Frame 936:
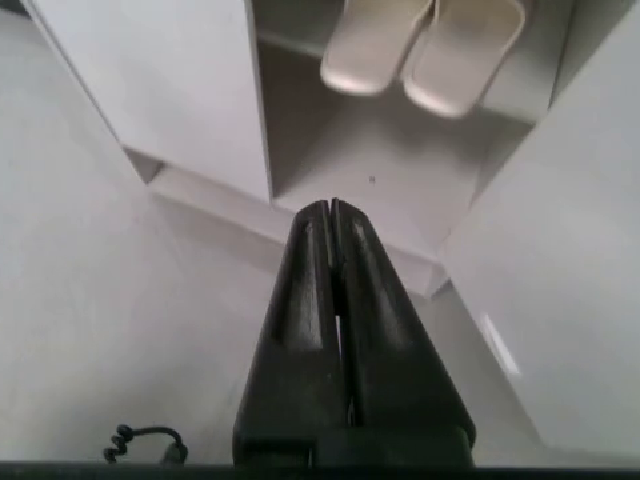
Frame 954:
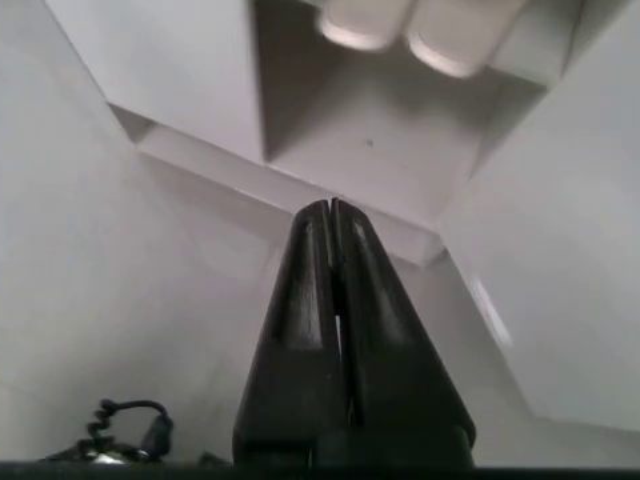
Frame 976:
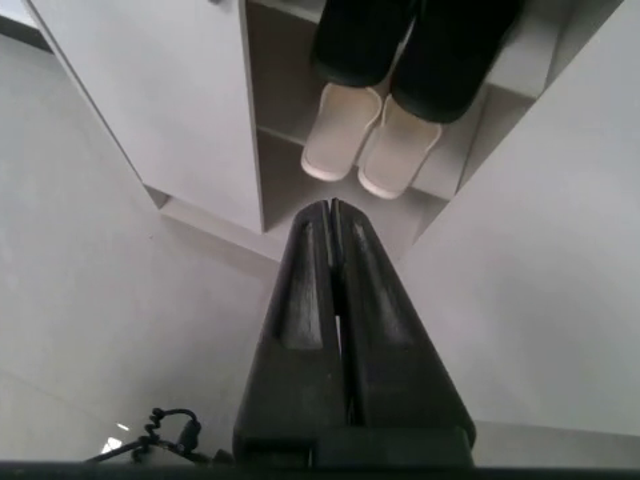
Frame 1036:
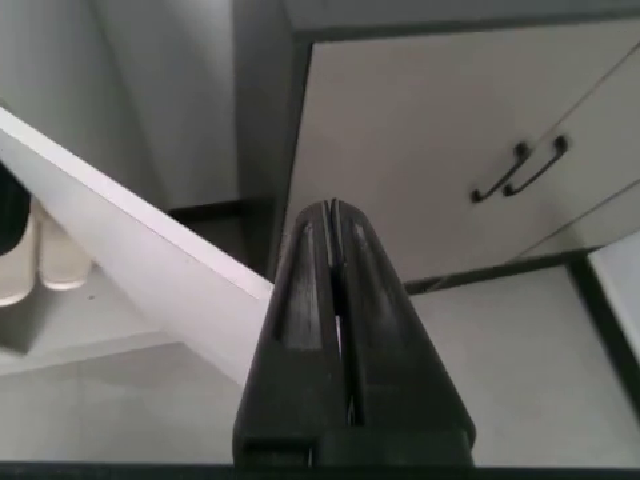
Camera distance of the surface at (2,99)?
24.8cm
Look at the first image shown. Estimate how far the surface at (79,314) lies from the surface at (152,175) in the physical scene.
27.2cm
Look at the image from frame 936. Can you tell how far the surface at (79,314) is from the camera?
68.0cm
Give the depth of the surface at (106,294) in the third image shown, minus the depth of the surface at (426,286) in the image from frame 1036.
-22.9cm
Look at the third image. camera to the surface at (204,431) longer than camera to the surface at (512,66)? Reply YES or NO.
YES
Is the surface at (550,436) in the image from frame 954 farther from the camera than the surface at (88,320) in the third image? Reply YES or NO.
NO
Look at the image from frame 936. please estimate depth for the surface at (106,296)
69.5cm
